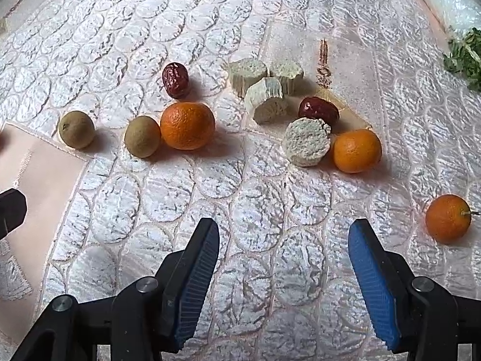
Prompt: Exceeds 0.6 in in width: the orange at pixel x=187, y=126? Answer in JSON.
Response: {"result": true}

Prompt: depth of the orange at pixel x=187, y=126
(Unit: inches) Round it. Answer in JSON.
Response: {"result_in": 6}

